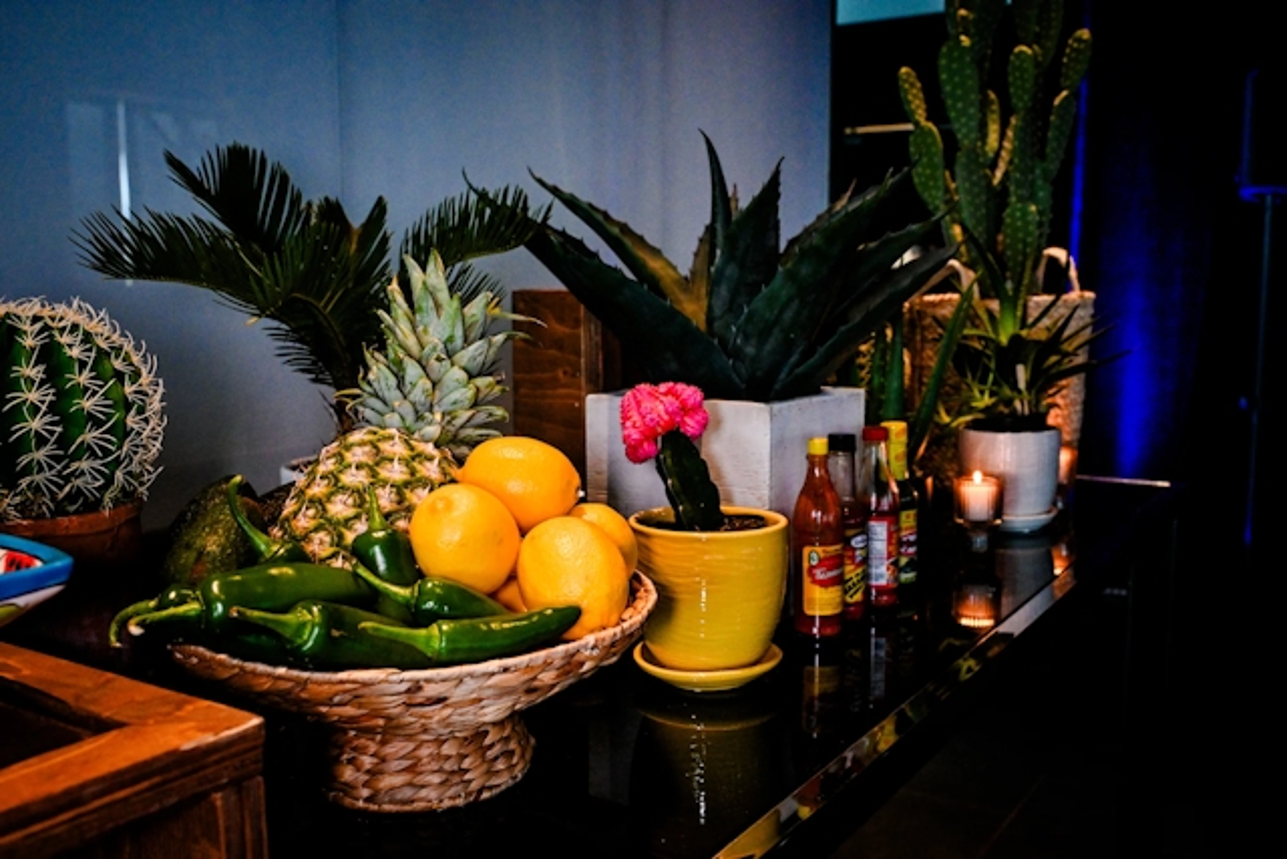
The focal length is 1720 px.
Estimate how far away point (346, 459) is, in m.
1.26
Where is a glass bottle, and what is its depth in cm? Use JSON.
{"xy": [817, 550], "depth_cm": 131.7}
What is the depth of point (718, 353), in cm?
143.3
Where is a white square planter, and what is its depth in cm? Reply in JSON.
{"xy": [726, 449], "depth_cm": 141.7}
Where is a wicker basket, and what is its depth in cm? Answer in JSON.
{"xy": [425, 713], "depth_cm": 100.1}
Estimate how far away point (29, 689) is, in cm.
90.7
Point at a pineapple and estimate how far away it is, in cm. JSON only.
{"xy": [435, 363], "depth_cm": 141.0}
